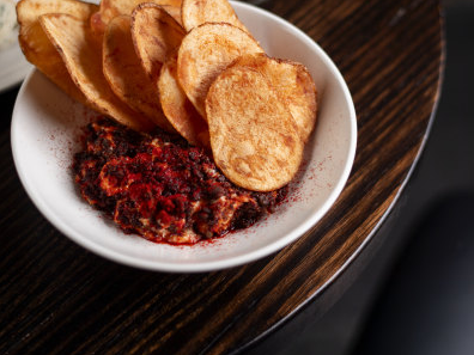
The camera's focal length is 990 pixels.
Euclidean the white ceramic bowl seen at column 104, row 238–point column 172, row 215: 3cm
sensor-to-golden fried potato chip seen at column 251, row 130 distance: 48cm
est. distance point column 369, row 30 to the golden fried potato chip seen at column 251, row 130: 17cm
